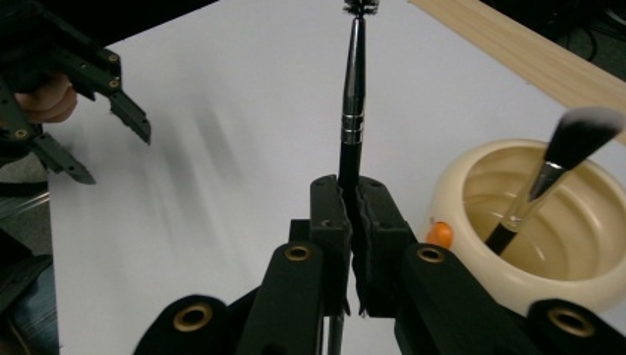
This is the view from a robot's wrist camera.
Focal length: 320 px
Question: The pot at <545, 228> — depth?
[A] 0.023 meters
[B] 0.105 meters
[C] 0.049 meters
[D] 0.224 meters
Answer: D

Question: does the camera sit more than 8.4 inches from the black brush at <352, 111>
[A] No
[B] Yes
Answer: A

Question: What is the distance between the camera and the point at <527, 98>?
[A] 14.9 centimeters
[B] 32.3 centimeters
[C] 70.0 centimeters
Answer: B

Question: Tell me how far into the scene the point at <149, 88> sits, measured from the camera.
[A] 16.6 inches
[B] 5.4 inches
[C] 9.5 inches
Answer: A

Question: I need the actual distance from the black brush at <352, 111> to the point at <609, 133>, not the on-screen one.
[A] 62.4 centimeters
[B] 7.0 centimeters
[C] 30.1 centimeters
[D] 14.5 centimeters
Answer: D

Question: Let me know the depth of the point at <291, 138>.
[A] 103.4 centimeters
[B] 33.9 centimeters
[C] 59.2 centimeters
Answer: B

